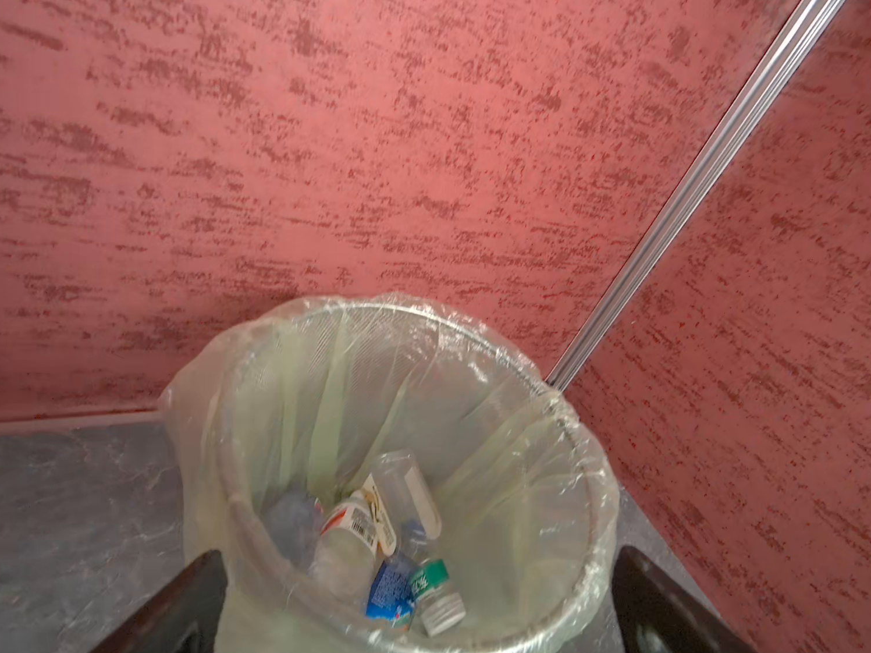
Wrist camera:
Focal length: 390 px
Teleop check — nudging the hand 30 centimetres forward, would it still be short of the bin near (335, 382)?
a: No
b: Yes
a
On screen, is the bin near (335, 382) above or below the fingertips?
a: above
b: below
a
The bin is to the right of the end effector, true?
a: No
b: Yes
a
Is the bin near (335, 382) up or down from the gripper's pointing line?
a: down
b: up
a
